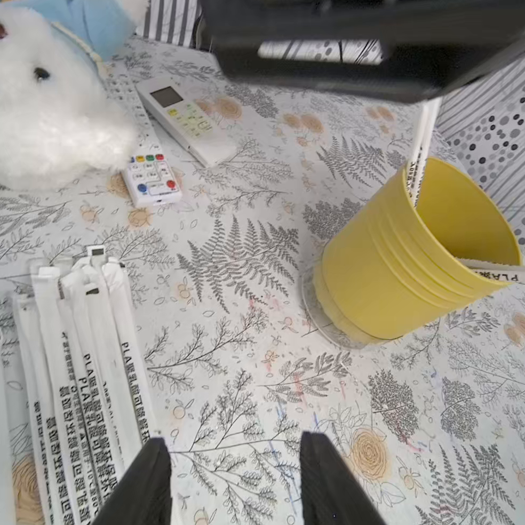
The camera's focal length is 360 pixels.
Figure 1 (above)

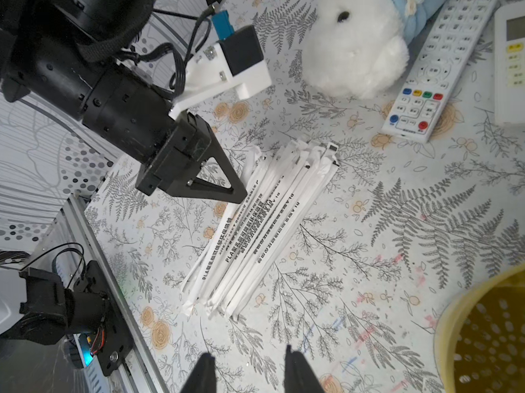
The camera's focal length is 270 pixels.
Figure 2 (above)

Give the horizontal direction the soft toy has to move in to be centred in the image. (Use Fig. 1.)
Right

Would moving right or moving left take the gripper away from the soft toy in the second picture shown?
Left

